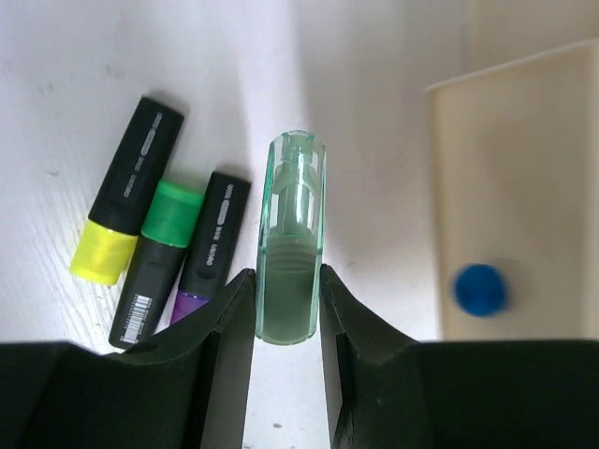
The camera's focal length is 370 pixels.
A grasp on the yellow cap requires a jaw opening of about 2.7 centimeters.
The actual distance between the blue knob near (480, 288) and the yellow cap near (98, 254) is close to 18.6 centimeters.
As far as I can tell, the yellow cap is 19.9 centimeters from the camera.
